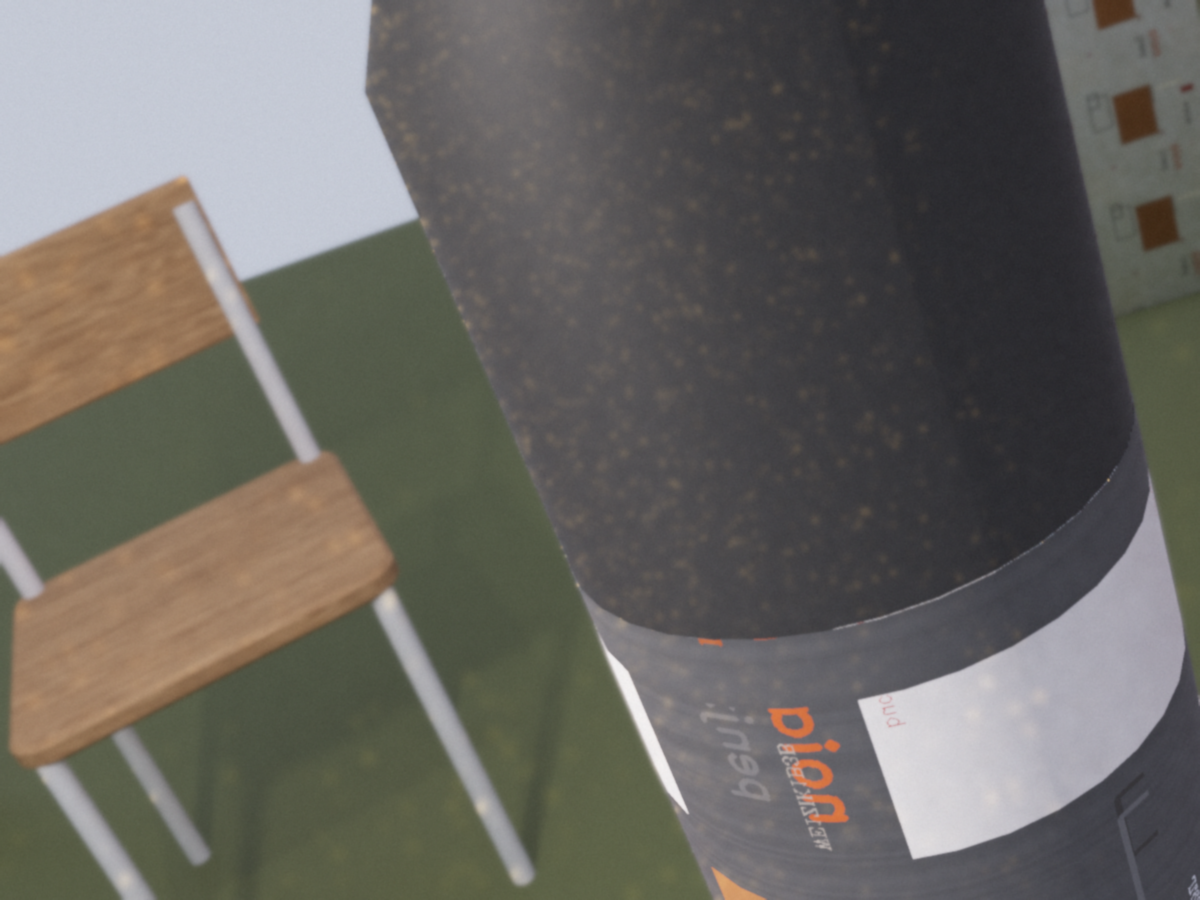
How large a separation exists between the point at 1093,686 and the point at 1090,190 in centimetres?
232.4

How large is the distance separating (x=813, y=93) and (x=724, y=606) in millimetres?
68

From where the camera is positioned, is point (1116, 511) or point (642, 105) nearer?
point (642, 105)

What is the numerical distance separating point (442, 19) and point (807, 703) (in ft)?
0.324

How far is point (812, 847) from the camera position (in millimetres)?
212

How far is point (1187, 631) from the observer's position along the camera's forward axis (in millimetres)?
1749

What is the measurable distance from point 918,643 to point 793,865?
4.6 cm

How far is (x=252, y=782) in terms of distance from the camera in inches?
85.60

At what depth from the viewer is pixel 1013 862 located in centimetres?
20.8

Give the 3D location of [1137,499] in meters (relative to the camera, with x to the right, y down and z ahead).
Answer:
(0.075, 0.007, 0.206)

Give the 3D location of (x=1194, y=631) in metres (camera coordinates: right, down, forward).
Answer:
(0.699, 0.213, 1.745)

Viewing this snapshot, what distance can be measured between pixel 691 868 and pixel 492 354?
158.4 cm

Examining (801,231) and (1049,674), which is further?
(1049,674)

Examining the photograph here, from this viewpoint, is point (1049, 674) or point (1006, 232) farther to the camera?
point (1049, 674)

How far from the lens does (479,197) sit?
17.6 cm

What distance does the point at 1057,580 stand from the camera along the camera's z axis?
194 mm

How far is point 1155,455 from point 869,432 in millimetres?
2050

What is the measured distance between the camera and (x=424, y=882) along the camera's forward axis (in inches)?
72.51

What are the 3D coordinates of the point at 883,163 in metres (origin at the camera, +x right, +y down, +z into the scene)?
(0.032, -0.032, 0.165)

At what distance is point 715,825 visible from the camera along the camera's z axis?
0.737 feet

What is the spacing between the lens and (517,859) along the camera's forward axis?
1.759 m
